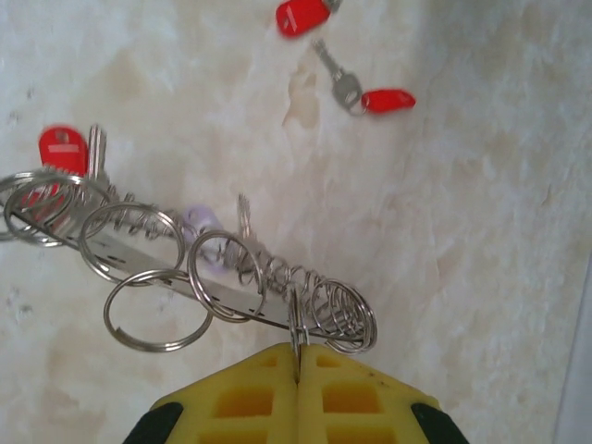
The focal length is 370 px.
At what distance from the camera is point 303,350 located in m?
0.09

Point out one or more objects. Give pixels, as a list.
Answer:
- keyring (231,268)

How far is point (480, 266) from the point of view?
1.165 ft

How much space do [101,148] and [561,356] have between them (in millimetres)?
533

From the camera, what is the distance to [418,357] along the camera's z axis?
32.7 cm

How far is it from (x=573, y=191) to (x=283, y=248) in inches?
14.72

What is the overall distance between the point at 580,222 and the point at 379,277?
30.7 cm

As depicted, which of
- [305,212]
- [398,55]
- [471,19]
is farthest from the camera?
[471,19]

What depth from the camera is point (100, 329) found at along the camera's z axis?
20.8 centimetres

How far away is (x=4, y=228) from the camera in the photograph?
186mm

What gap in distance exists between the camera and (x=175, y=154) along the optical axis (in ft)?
0.72

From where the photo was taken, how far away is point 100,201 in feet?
0.67

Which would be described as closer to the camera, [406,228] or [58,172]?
[58,172]

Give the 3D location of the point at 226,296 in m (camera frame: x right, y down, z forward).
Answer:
(-0.045, 0.045, 0.234)

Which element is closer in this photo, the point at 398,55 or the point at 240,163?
the point at 240,163

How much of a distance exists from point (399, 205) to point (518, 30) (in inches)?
8.85

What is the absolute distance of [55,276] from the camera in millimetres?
196

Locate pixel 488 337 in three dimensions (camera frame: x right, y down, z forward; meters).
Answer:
(0.198, 0.114, 0.370)
